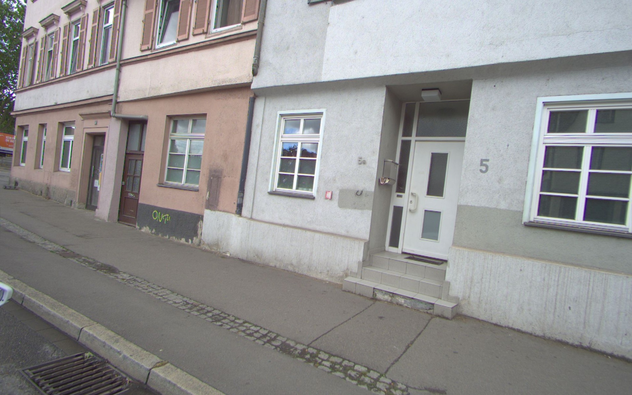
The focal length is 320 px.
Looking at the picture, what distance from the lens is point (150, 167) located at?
8921 mm

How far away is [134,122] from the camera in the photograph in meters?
9.81

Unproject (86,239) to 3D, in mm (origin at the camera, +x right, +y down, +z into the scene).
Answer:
(-5177, 711, 7270)

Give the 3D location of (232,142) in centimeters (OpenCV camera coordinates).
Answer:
(-192, -139, 737)

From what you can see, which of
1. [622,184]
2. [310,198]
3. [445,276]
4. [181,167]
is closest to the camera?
[622,184]

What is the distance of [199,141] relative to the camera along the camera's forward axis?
8.18m

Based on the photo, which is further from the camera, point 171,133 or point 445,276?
point 171,133

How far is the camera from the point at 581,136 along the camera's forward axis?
14.0 ft

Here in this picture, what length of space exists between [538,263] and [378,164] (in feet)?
8.84

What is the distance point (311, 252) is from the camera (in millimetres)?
6037

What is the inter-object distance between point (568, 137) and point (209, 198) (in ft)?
22.3

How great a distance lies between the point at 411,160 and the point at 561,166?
3.39 metres

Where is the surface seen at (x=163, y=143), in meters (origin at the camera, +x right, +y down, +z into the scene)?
(-4.13, -1.62, 8.70)

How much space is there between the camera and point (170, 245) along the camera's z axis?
7.63 m

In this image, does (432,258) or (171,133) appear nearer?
(432,258)

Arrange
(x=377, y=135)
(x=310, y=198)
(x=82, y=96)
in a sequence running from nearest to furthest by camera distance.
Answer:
(x=377, y=135) < (x=310, y=198) < (x=82, y=96)

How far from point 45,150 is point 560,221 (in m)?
16.9

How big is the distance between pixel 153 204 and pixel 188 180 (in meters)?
1.30

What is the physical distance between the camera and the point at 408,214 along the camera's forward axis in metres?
6.23

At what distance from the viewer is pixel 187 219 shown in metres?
7.99

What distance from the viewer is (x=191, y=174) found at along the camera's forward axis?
8.32 metres

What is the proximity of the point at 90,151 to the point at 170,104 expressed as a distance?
4.72 meters

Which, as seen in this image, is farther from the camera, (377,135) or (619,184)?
(377,135)
